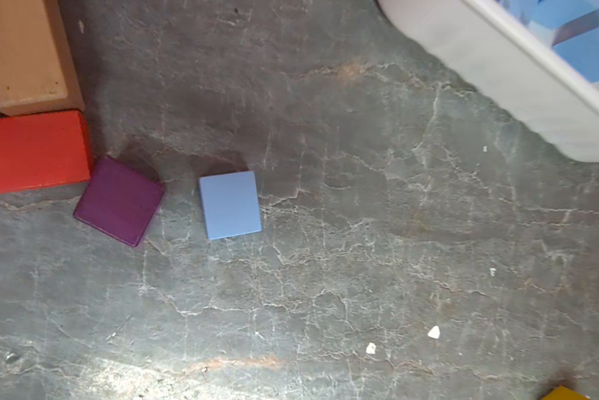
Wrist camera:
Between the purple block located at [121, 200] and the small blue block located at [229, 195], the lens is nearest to the purple block.
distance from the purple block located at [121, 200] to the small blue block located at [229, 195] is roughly 5 cm
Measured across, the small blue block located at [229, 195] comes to 3 cm.
